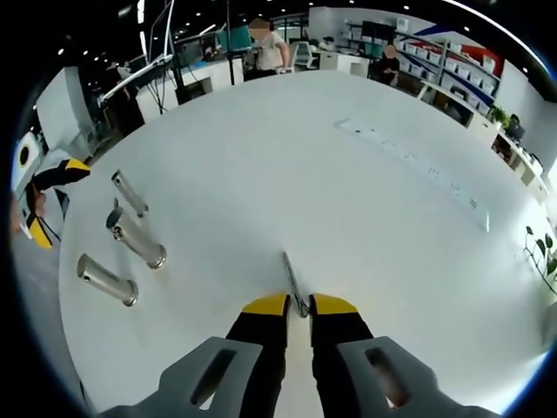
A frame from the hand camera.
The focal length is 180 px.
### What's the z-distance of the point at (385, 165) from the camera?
about 214 mm

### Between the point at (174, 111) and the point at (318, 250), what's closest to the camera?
the point at (318, 250)

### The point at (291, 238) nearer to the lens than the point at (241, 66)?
yes

